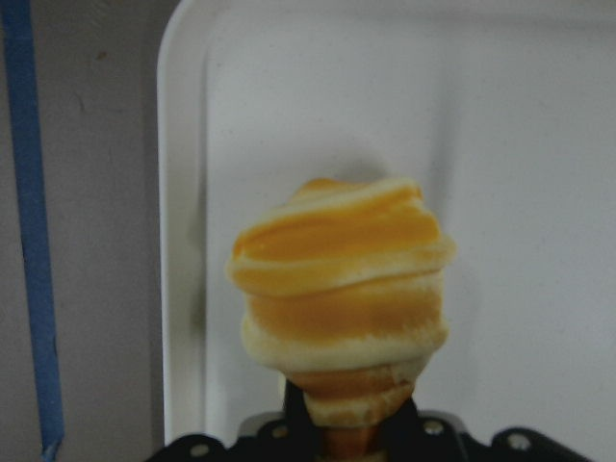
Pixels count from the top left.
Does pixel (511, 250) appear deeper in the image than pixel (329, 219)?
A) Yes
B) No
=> A
